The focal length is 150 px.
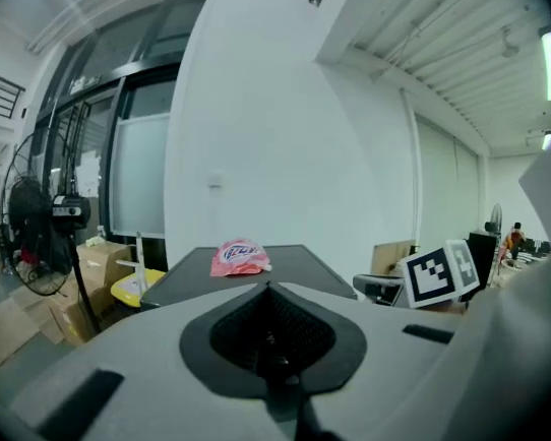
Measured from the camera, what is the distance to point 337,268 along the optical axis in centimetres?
123.3

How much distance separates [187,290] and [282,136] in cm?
105.7

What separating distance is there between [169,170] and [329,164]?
1.18 m

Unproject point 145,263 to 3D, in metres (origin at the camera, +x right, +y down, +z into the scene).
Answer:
(-1.312, 0.475, 1.250)

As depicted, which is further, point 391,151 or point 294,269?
point 391,151

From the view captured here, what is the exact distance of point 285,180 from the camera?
3.454 feet

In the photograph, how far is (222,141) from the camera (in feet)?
3.08

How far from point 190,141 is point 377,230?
66.16 inches

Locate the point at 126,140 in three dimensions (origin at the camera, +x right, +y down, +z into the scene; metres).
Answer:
(-1.540, -0.808, 1.046)

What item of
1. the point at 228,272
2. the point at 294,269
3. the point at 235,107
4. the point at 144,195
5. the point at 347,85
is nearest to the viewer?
the point at 228,272

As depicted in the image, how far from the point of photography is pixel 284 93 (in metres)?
0.95

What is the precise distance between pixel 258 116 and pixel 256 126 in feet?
0.28

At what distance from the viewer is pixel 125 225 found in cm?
116.9

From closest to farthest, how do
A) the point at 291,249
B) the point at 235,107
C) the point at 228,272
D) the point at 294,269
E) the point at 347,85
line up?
the point at 228,272 → the point at 294,269 → the point at 291,249 → the point at 235,107 → the point at 347,85

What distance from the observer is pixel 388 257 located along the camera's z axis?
1301 millimetres

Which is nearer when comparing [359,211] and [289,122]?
[289,122]

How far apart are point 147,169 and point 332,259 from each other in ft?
6.13

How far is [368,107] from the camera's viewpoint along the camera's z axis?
42.88 inches

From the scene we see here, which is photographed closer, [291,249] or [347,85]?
[291,249]

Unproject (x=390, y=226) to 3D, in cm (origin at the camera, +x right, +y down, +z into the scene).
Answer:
(109.0, 6.9, 129.1)

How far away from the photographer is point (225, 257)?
0.57 m

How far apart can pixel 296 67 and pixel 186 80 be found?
0.91m

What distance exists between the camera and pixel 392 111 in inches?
45.19
